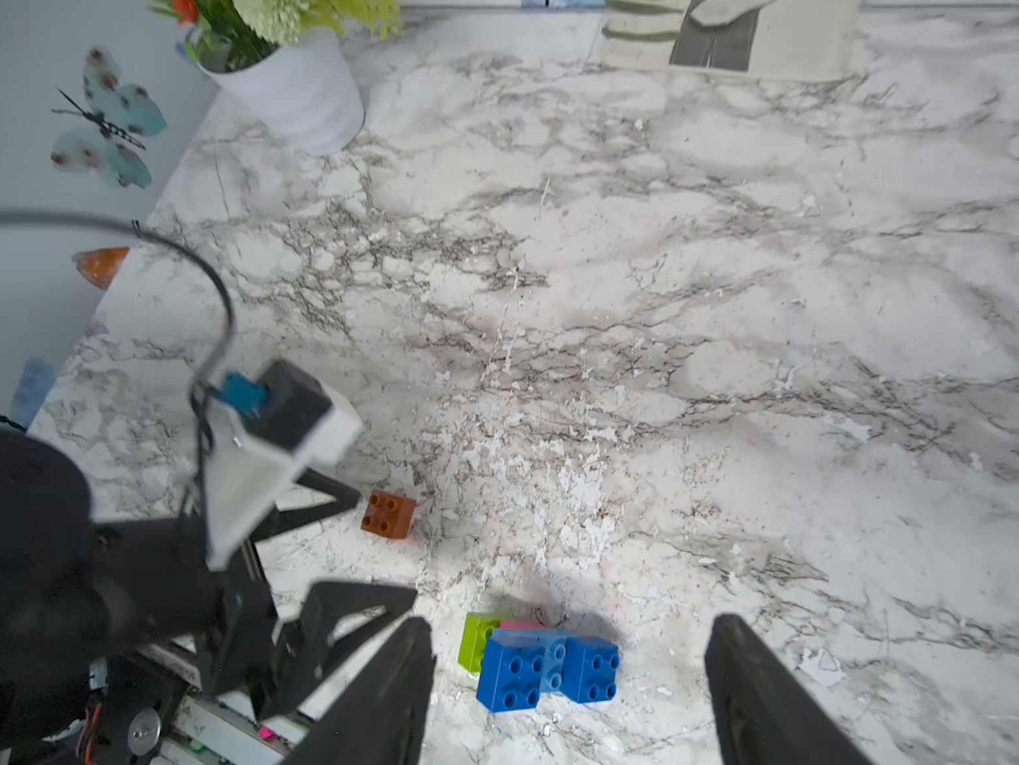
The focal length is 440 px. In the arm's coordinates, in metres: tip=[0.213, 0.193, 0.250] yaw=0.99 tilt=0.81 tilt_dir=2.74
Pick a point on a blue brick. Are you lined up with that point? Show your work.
Blue brick: at (592, 659)
Spot straight below the gripper: (622, 582)
Error right in the image ≈ -0.019 m
Error up in the image ≈ -0.042 m
Image right, in the arm's axes = (cos(yaw), sin(yaw)) = (cos(0.99), sin(0.99)) = (0.549, 0.836)
Image up, in the arm's axes = (-sin(yaw), cos(yaw)) = (-0.836, 0.549)
Move = error right * image right + error up * image up = -0.019 * (0.549, 0.836) + (-0.042) * (-0.836, 0.549) = (0.025, -0.039) m
Goal = tip + move = (0.213, 0.193) + (0.025, -0.039) = (0.238, 0.154) m
Distance to move = sqrt(0.025^2 + (-0.039)^2) = 0.046 m
Lined up (within 0.02 m)? 0.046 >= 0.02, so no
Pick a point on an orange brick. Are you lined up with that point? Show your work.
Orange brick: at (391, 511)
Spot straight below the gripper: (622, 582)
Error right in the image ≈ -0.181 m
Error up in the image ≈ 0.046 m
Image right, in the arm's axes = (cos(yaw), sin(yaw)) = (cos(0.99), sin(0.99)) = (0.549, 0.836)
Image up, in the arm's axes = (-sin(yaw), cos(yaw)) = (-0.836, 0.549)
Move = error right * image right + error up * image up = -0.181 * (0.549, 0.836) + 0.046 * (-0.836, 0.549) = (-0.138, -0.126) m
Goal = tip + move = (0.213, 0.193) + (-0.138, -0.126) = (0.075, 0.067) m
Distance to move = sqrt((-0.138)^2 + (-0.126)^2) = 0.187 m
Lined up (within 0.02 m)? 0.187 >= 0.02, so no
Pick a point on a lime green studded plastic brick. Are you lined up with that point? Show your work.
Lime green studded plastic brick: at (478, 623)
Spot straight below the gripper: (622, 582)
Error right in the image ≈ -0.097 m
Error up in the image ≈ -0.025 m
Image right, in the arm's axes = (cos(yaw), sin(yaw)) = (cos(0.99), sin(0.99)) = (0.549, 0.836)
Image up, in the arm's axes = (-sin(yaw), cos(yaw)) = (-0.836, 0.549)
Move = error right * image right + error up * image up = -0.097 * (0.549, 0.836) + (-0.025) * (-0.836, 0.549) = (-0.032, -0.095) m
Goal = tip + move = (0.213, 0.193) + (-0.032, -0.095) = (0.181, 0.098) m
Distance to move = sqrt((-0.032)^2 + (-0.095)^2) = 0.100 m
Lined up (within 0.02 m)? 0.100 >= 0.02, so no
